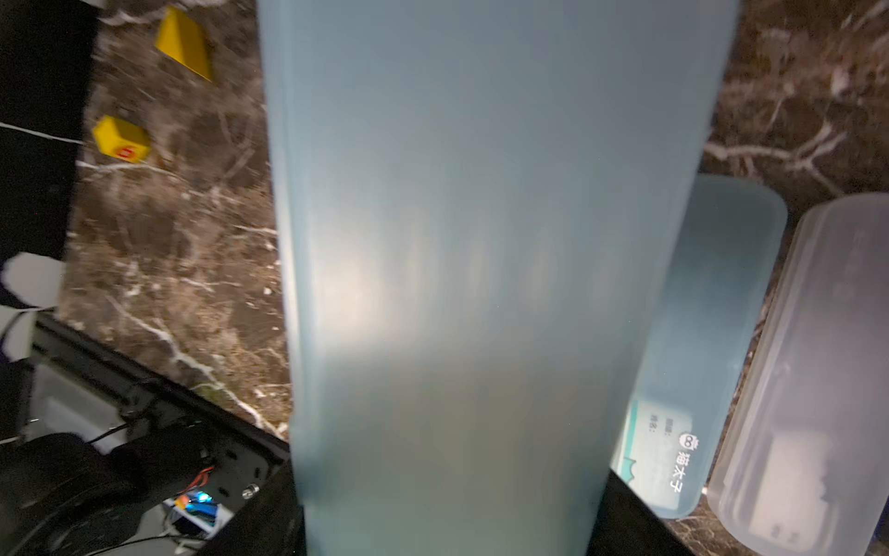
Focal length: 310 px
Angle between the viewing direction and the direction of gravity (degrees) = 14
